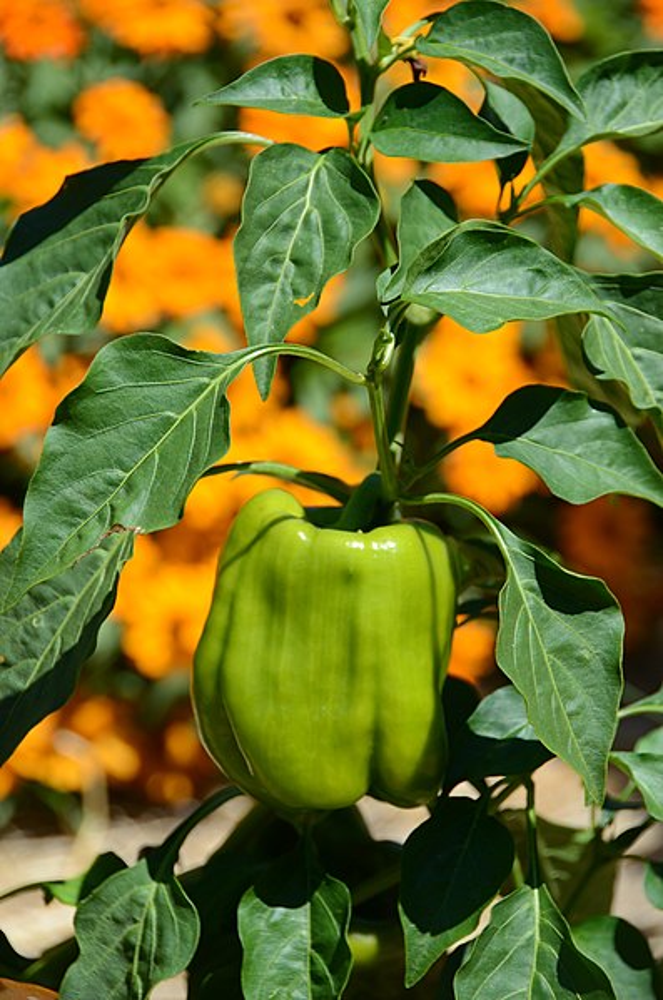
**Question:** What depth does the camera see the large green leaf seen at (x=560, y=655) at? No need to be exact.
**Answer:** The depth is 27 inches.

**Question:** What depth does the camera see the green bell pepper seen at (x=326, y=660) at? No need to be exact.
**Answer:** The depth is 28 inches.

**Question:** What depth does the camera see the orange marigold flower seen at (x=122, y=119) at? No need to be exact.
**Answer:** The depth is 57 inches.

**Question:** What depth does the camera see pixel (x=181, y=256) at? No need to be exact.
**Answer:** The depth is 55 inches.

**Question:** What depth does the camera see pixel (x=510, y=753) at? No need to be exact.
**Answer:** The depth is 29 inches.

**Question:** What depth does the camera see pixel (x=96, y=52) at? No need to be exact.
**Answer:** The depth is 63 inches.

